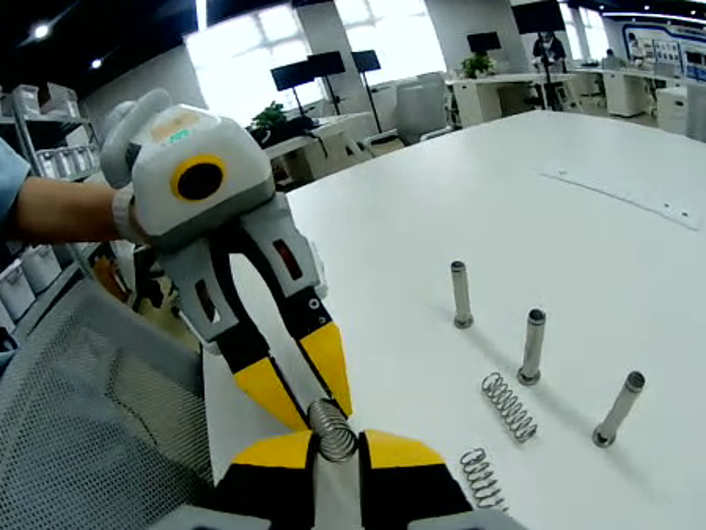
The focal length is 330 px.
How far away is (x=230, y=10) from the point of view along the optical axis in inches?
134.86

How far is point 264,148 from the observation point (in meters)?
2.137

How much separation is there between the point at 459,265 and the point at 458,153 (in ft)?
1.801

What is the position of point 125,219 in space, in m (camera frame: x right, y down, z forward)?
(-0.179, -0.038, 0.216)

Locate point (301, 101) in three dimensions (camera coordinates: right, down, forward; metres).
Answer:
(-0.721, -2.347, 4.304)

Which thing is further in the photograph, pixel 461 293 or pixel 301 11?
pixel 301 11

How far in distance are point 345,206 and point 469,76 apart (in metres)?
3.954

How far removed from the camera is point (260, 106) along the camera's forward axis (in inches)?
163.23

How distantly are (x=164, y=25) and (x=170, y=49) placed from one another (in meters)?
0.405

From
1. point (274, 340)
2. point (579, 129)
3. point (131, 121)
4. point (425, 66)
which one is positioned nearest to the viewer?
point (131, 121)

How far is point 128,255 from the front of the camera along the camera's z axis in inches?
64.13

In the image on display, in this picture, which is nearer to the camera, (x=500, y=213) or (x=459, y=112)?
(x=500, y=213)

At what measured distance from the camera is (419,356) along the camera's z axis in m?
0.256

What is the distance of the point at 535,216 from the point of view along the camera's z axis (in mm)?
386

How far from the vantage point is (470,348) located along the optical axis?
0.247 meters

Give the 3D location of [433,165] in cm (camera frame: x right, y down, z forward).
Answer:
(17.0, -21.0, 66.9)

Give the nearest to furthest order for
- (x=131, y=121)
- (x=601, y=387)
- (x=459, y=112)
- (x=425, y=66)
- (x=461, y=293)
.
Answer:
1. (x=131, y=121)
2. (x=601, y=387)
3. (x=461, y=293)
4. (x=459, y=112)
5. (x=425, y=66)

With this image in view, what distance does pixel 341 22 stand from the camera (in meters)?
3.989

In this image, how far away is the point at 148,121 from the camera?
14.0cm

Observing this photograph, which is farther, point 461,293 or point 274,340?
point 274,340

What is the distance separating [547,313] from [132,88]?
5.223 m

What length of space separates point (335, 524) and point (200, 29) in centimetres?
518.1

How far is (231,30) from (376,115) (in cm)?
250.4
